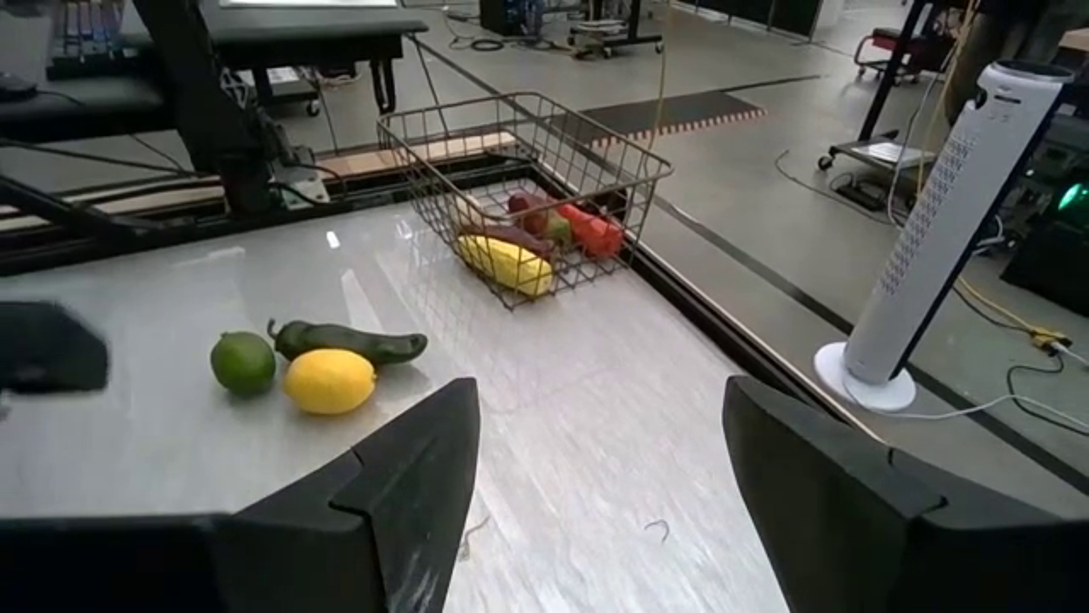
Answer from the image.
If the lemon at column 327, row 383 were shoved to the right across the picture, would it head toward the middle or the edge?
the middle
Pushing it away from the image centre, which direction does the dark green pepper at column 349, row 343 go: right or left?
left
